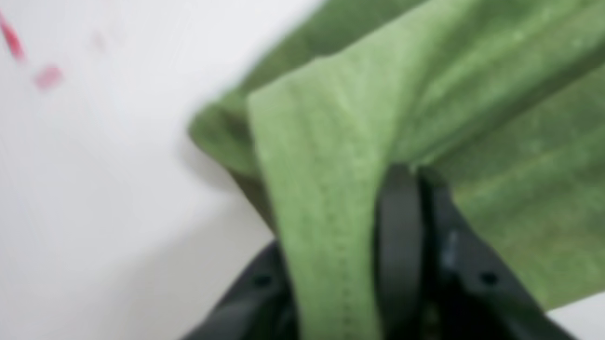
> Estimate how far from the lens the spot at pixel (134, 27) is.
Approx. 12.6 inches.
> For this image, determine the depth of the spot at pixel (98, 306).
Approx. 12.7 inches.
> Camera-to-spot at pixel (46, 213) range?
Approx. 13.8 inches.
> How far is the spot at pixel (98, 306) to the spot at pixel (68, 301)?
Approx. 1.0 inches.
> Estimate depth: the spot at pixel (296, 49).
Approx. 10.3 inches.
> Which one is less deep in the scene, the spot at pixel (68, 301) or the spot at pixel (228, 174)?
The spot at pixel (228, 174).
